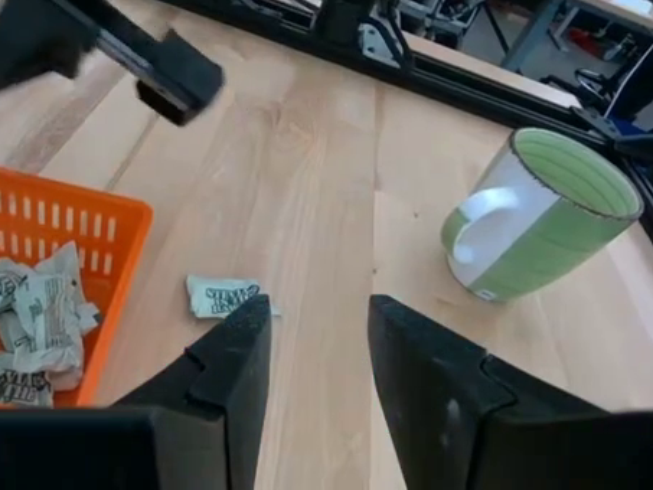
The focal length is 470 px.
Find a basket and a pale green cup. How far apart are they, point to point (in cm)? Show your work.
Basket: at (30, 214), depth ≈ 23.2 cm
Pale green cup: at (552, 203), depth ≈ 26.5 cm
Offset across the image ≈ 28.1 cm
Depth offset = 26.5 - 23.2 = 3.3 cm
Total distance = √(offset across the image² + depth offset²) = √(28.1² + 3.3²) = 28.3 cm
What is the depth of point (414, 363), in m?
0.078
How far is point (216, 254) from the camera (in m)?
0.299
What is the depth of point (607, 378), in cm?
32.2
